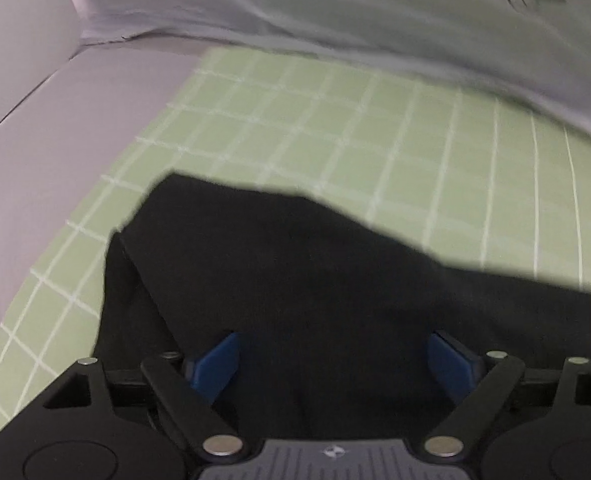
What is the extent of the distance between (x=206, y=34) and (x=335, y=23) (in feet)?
0.531

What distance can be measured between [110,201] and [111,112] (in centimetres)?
12.5

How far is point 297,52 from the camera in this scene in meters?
0.352

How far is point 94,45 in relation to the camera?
17.07 inches

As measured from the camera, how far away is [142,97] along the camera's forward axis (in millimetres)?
337

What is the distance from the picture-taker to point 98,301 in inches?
8.55

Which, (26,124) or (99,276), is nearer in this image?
(99,276)

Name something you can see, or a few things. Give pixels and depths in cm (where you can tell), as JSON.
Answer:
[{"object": "black garment", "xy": [314, 280]}, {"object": "green checked sheet", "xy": [334, 120], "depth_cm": 29.3}]

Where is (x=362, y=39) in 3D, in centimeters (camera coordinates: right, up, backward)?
(6.3, 19.8, -33.2)

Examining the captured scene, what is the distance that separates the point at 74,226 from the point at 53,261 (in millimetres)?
31

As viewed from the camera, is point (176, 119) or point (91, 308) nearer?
point (91, 308)

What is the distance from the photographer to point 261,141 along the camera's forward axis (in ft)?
0.928

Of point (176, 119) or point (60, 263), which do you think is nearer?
point (60, 263)

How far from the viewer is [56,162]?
0.980 feet

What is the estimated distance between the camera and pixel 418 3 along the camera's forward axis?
0.277 m

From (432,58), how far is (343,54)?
88 millimetres

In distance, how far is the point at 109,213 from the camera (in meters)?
0.256

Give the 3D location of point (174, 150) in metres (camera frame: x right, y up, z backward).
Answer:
(-0.097, 0.070, -0.285)
